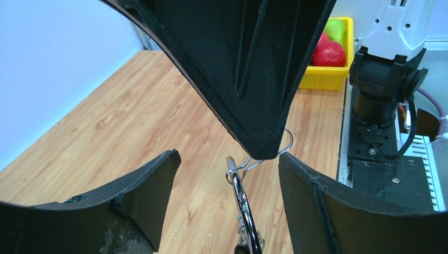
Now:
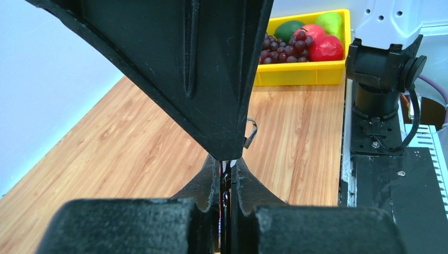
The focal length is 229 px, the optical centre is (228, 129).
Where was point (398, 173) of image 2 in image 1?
[393, 180]
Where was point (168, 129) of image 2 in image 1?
[167, 123]
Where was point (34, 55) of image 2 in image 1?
[31, 37]
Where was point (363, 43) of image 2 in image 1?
[369, 52]
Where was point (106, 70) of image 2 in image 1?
[105, 58]
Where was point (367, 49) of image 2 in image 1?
[373, 58]
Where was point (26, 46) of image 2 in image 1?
[23, 27]
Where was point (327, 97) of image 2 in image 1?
[327, 102]
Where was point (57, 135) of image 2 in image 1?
[50, 121]
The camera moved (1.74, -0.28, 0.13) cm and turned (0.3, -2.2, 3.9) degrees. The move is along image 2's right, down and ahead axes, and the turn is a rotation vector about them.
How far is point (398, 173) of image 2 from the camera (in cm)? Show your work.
Same point in image 1: (393, 180)
Lens distortion: small
Corrected for the turn = (393, 180) rotated by (-0.3, 2.2, -3.9) degrees = (410, 171)
Parallax in x = 410 - 398 = 12 px
Pixels from centre = 410 - 228 = 182 px
Depth = (focal length × move right - pixels from centre × move ahead) / parallax = (229 × 1.74 - 182 × 0.13) / 12 = (398.46 - 23.66) / 12 = 374.8 / 12 = 31.2 cm
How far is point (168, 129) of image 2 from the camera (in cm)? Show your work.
Same point in image 1: (167, 123)
Lens distortion: small
Corrected for the turn = (167, 123) rotated by (-0.3, 2.2, -3.9) degrees = (176, 128)
Parallax in x = 176 - 168 = 8 px, too small to triangulate
Estimated depth ≈ 53.5 cm
